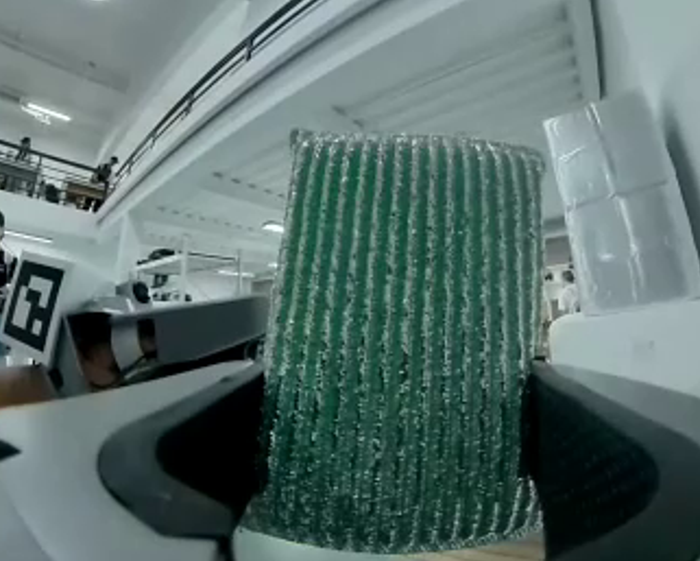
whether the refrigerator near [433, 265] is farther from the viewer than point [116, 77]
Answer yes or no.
The camera can't see the refrigerator from here.

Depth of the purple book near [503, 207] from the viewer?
The camera can't see the purple book from here.

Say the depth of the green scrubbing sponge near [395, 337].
approximately 0.3 feet

